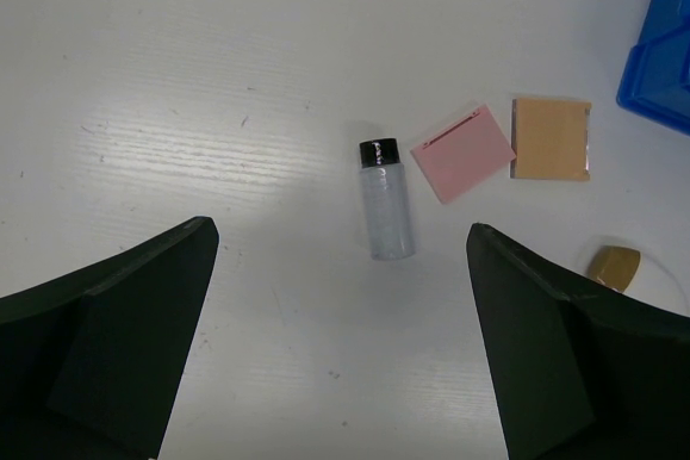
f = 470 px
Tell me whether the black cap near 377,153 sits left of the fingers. no
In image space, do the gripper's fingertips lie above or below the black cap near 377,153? below
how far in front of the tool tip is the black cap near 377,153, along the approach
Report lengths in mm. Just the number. 153
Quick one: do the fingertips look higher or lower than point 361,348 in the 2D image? higher
